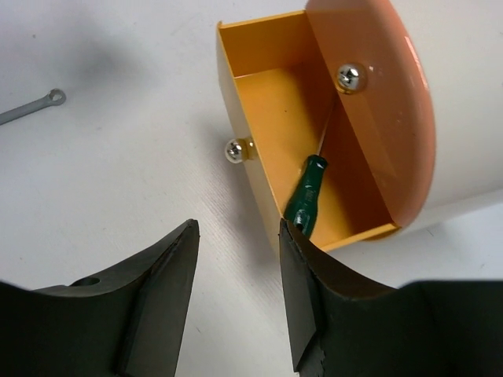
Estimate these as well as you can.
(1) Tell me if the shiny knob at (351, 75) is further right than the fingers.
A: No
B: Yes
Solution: B: Yes
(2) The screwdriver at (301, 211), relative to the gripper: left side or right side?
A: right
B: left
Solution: A: right
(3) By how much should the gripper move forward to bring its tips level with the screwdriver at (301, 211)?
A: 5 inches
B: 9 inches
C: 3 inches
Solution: C: 3 inches
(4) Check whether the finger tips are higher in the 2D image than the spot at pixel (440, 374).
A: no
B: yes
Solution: B: yes
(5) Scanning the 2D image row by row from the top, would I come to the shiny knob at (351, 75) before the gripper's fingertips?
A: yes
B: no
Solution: A: yes
